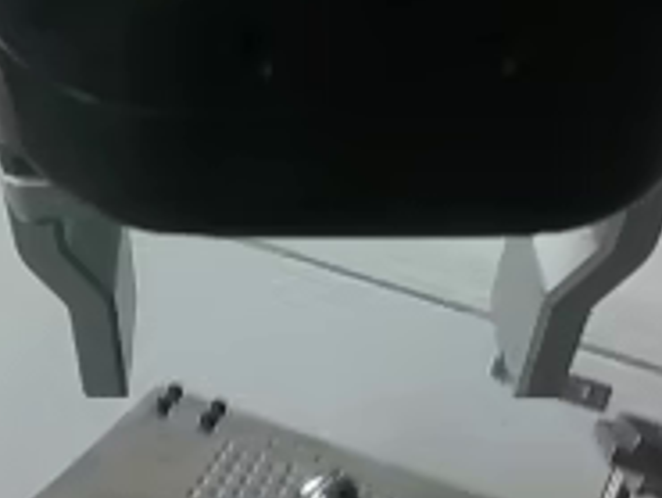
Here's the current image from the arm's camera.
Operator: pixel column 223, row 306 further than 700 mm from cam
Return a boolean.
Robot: True
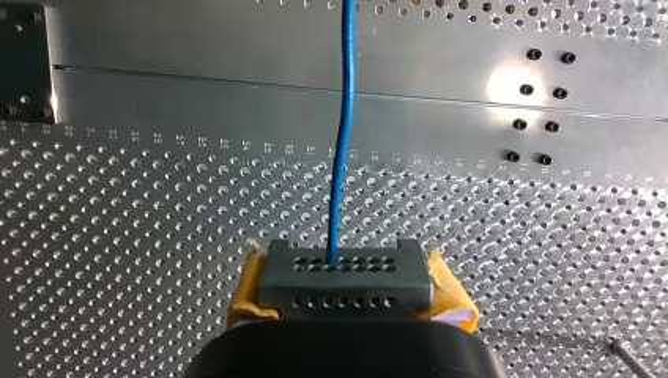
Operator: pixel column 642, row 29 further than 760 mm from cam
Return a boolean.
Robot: False
